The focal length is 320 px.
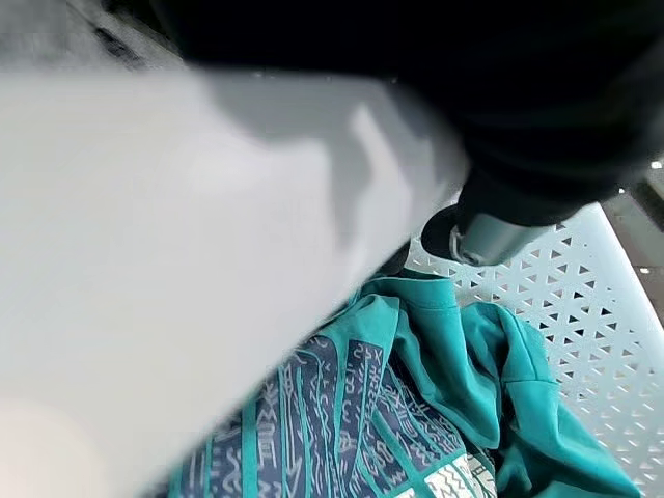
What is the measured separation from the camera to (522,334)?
0.182 meters

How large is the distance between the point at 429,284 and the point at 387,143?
125 millimetres

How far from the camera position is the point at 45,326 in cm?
3.6

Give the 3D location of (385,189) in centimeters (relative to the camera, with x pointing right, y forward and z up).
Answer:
(0.9, 6.6, 1.6)

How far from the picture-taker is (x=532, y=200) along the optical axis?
2.78 inches

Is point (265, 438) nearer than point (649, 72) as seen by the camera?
No

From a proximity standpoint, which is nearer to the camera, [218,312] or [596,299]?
[218,312]

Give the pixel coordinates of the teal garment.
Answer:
(414, 416)

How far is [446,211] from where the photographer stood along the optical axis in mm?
94

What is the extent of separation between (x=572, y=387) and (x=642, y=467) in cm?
7.2

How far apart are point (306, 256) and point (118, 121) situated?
3.3 cm

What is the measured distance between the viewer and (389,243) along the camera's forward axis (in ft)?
0.240

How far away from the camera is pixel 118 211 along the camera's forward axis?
40mm

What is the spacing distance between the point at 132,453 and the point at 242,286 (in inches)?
1.14

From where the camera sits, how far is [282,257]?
0.185ft

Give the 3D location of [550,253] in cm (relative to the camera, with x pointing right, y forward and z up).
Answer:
(13.1, 20.1, 1.0)

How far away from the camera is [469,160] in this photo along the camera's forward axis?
73 mm

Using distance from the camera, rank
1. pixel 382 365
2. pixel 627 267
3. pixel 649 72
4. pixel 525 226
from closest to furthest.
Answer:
pixel 649 72
pixel 525 226
pixel 382 365
pixel 627 267
